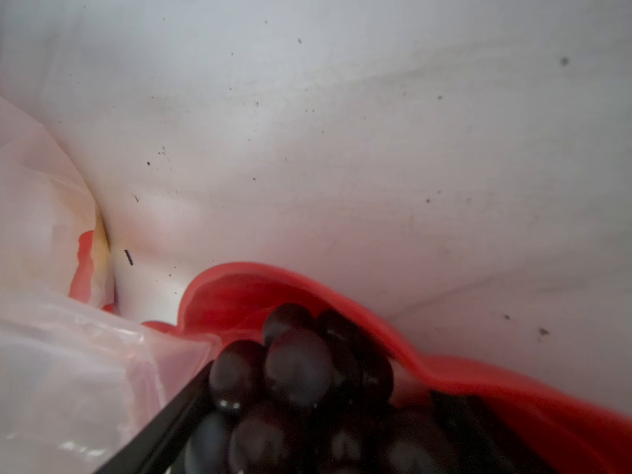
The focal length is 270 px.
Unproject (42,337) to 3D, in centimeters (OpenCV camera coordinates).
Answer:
(-8.5, 2.9, 8.7)

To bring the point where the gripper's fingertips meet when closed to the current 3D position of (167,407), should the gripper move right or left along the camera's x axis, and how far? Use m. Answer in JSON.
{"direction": "left", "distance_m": 0.042}

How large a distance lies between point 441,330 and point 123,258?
0.225 m

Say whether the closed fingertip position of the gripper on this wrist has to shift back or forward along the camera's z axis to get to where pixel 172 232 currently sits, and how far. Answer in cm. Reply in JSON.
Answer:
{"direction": "forward", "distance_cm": 6.4}

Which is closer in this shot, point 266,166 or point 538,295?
point 538,295

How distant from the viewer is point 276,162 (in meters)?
0.106

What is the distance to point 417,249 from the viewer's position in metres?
0.092

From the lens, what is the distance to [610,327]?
7.4cm

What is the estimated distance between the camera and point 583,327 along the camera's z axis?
7.7 centimetres

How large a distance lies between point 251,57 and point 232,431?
0.358 feet

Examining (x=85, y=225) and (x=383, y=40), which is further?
(x=85, y=225)

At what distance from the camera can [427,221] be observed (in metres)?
0.086

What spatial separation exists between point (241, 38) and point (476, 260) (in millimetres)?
109

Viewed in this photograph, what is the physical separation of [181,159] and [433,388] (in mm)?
139

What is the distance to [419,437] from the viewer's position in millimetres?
64

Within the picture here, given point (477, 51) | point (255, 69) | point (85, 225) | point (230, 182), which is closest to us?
point (477, 51)

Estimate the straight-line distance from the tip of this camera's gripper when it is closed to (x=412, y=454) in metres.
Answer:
0.040

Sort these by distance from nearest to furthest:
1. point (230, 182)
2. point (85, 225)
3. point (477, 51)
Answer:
1. point (477, 51)
2. point (230, 182)
3. point (85, 225)

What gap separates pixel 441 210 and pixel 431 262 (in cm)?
1.8

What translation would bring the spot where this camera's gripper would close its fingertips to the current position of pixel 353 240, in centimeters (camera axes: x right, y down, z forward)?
(1.0, -4.6, 0.5)

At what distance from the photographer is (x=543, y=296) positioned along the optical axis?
7.9cm

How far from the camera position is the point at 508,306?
0.279 ft

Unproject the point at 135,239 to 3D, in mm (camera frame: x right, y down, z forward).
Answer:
(-125, 1, 189)

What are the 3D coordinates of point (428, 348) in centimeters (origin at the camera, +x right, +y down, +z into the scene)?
(4.5, 4.1, 10.5)

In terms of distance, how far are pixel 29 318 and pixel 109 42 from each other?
0.122m

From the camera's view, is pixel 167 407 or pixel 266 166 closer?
pixel 167 407

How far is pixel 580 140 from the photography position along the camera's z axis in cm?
6.2
